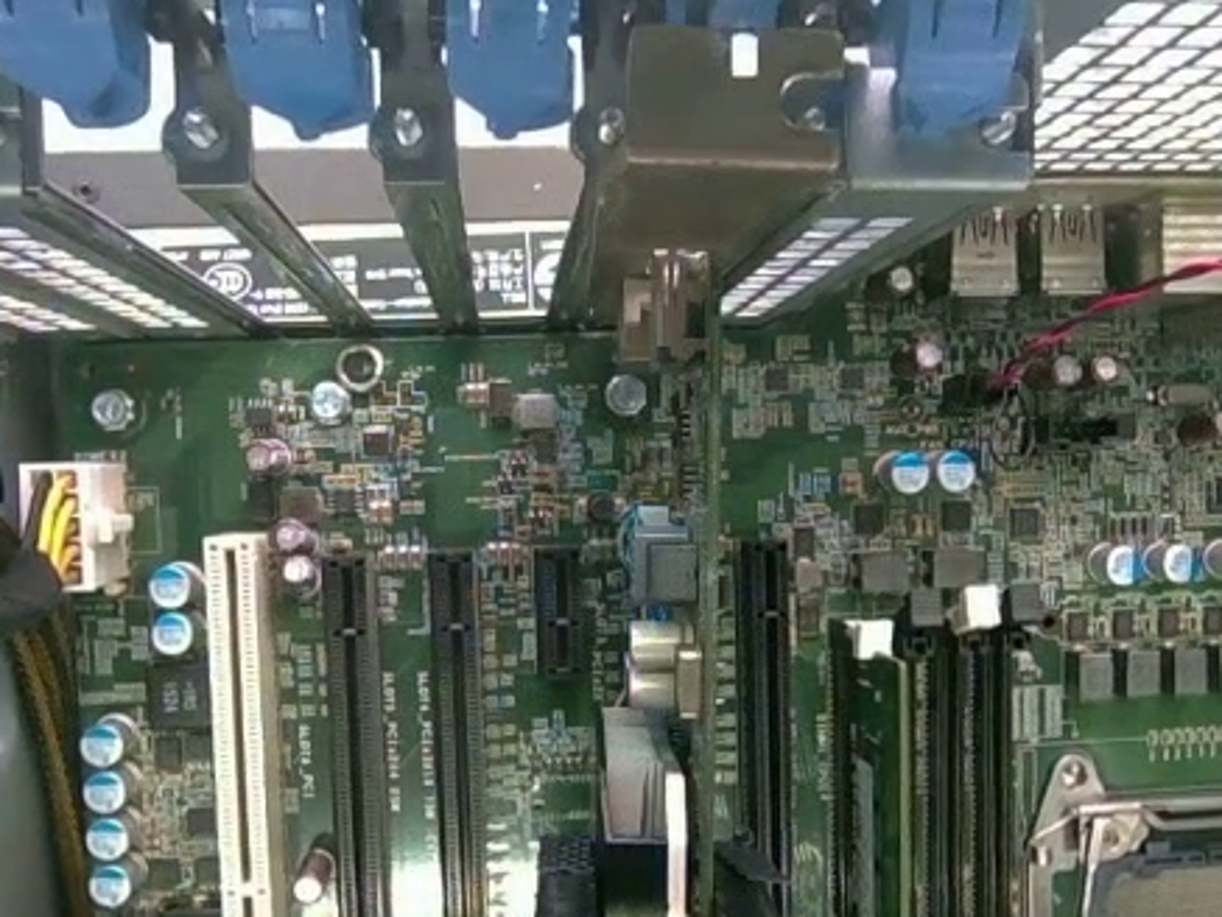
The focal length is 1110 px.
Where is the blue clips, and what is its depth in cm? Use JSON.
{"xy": [297, 29], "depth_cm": 9.5}
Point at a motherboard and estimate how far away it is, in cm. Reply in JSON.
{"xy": [1050, 574], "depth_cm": 23.0}
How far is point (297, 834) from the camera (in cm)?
21.8
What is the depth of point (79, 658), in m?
0.214
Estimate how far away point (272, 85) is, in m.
0.098
